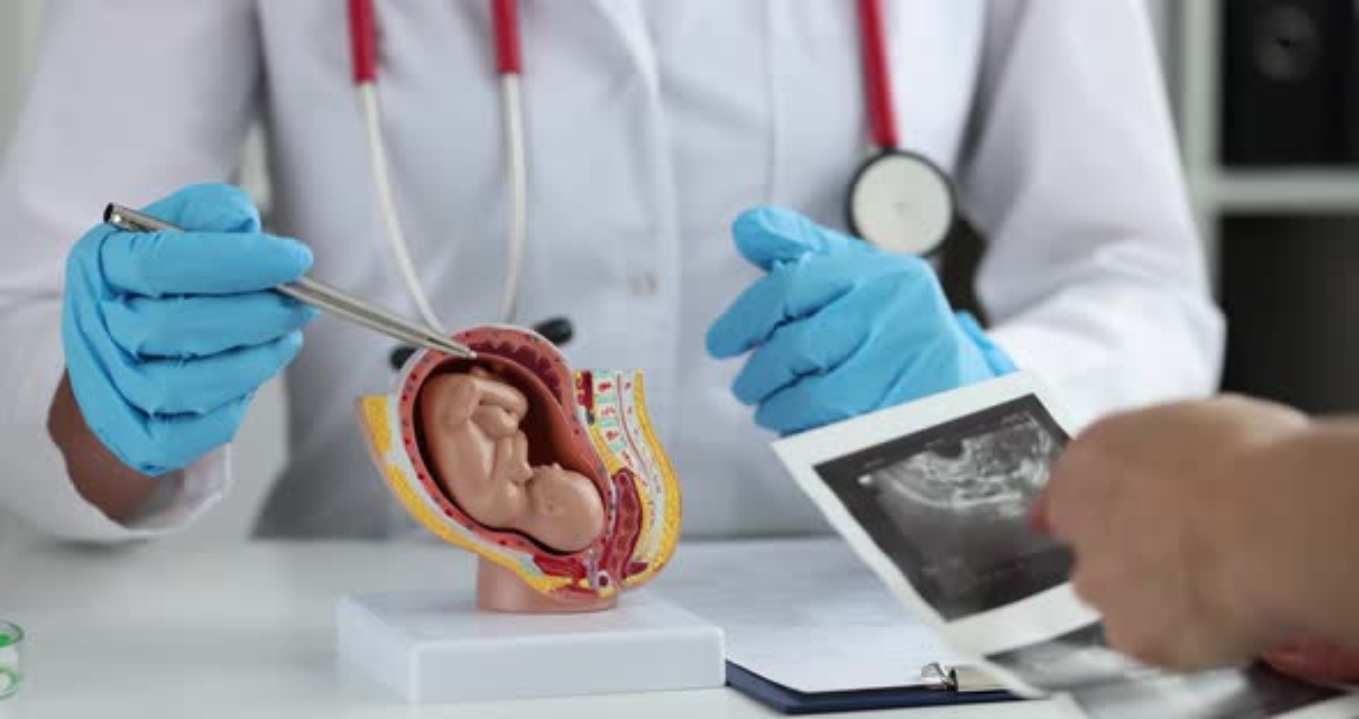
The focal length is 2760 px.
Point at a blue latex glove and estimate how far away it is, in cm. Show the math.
Location: (841, 326)
Opposite edges: (735, 300), (1012, 369)
Size in the image = √((1012 − 735)² + (369 − 300)²) = 285 px
Real size ≈ 10.6 cm
Distance from the camera = focal length × real size / size in the image = 2760 × 10.6 / 285 = 102.7 cm
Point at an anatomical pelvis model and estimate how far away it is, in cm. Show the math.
Location: (530, 471)
Opposite edges: (399, 379), (664, 565)
Size in the image = √((664 − 399)² + (565 − 379)²) = 324 px
Real size ≈ 10.6 cm
Distance from the camera = focal length × real size / size in the image = 2760 × 10.6 / 324 = 90.3 cm
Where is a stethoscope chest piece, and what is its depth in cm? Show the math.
Location: (901, 203)
Opposite edges: (855, 173), (950, 231)
Size in the image = √((950 − 855)² + (231 − 173)²) = 111 px
Real size ≈ 4.7 cm
Distance from the camera = focal length × real size / size in the image = 2760 × 4.7 / 111 = 116.9 cm
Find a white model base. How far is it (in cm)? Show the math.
Location: (521, 648)
Opposite edges: (337, 644), (724, 657)
Size in the image = √((724 − 337)² + (657 − 644)²) = 387 px
Real size ≈ 11.9 cm
Distance from the camera = focal length × real size / size in the image = 2760 × 11.9 / 387 = 84.9 cm
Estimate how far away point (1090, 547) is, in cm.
74.5
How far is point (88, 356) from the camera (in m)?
0.964
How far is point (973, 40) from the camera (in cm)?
124.7
